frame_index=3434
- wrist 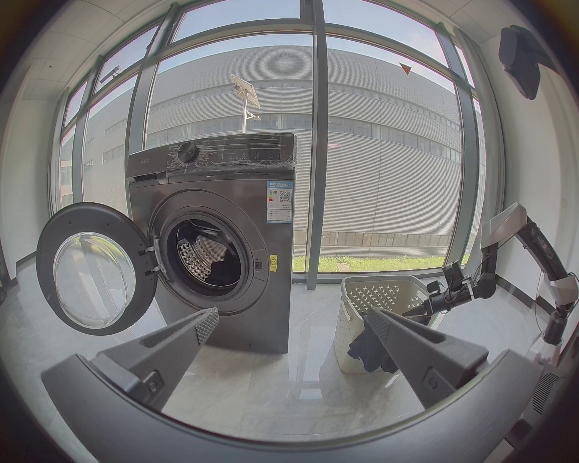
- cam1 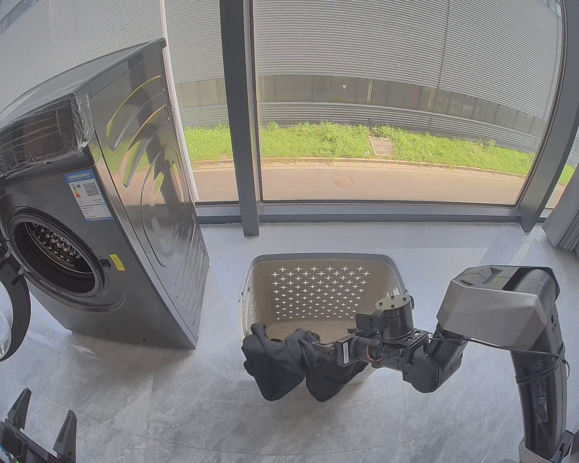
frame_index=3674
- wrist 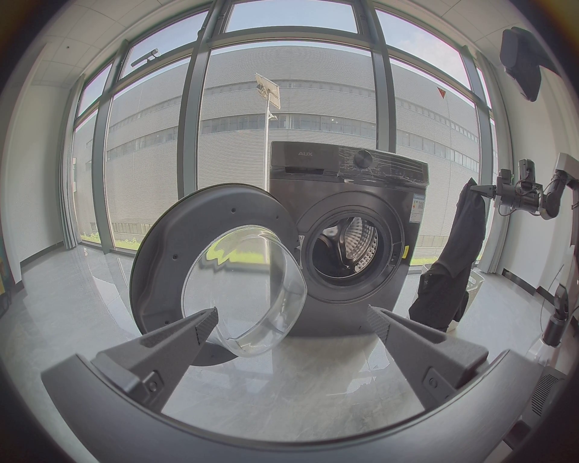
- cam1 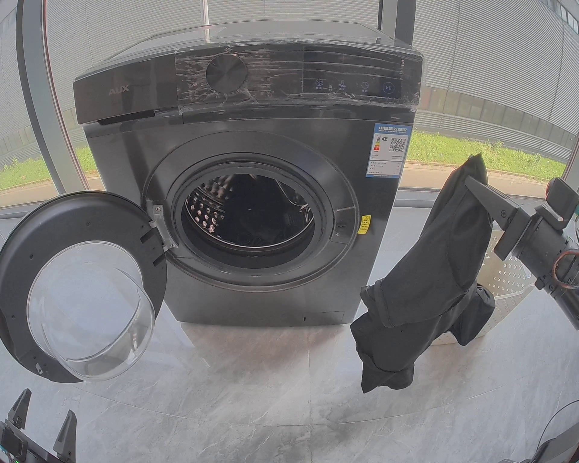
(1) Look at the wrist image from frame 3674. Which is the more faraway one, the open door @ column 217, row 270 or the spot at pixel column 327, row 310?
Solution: The spot at pixel column 327, row 310 is the farther one.
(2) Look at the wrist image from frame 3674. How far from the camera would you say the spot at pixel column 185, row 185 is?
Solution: 101.6 centimeters.
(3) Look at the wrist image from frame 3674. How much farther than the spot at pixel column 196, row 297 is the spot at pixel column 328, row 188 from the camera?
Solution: 24.7 centimeters.
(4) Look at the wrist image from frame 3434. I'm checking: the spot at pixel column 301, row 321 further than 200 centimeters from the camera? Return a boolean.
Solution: False
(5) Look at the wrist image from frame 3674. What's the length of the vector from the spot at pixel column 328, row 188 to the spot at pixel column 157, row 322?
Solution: About 53.8 centimeters.
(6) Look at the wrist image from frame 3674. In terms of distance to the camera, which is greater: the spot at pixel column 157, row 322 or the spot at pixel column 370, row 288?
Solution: That would be the spot at pixel column 370, row 288.
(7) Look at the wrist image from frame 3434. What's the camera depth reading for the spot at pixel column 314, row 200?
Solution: Roughly 91.3 centimeters from the viewpoint.
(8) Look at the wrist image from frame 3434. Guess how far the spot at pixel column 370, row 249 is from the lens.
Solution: Roughly 115.0 centimeters from the viewpoint.
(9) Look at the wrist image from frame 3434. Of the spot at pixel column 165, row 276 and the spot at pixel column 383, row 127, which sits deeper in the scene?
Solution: The spot at pixel column 383, row 127.
